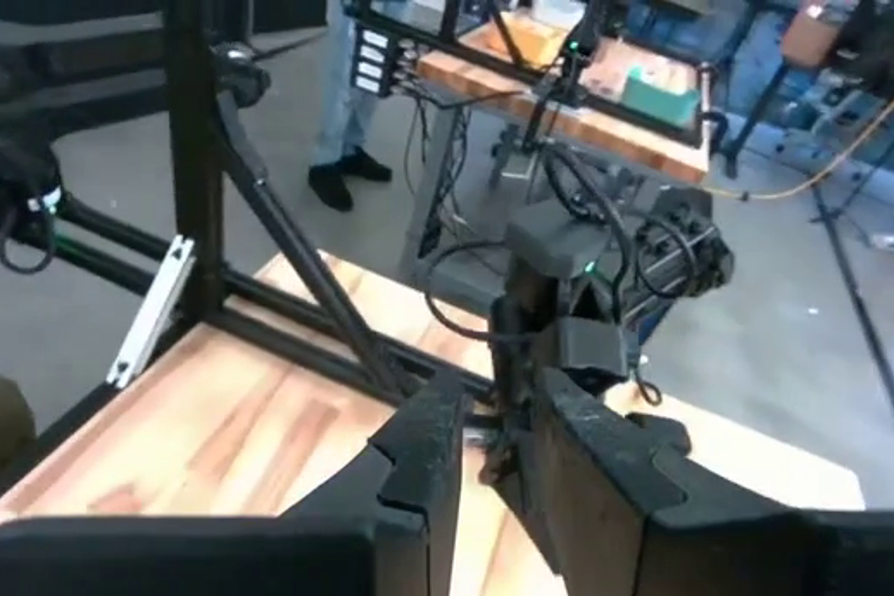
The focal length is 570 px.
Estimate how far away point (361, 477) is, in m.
0.066
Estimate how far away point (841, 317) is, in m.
2.637
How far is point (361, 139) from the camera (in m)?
2.349
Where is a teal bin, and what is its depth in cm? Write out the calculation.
Pixel: (672, 106)
Edge pixels: (625, 83), (693, 111)
Size in the image = √((693 - 625)² + (111 - 83)²) = 74 px
Actual size ≈ 19.7 cm
Distance = focal length · actual size / size in the image = 570 · 19.7 / 74 = 151.7 cm
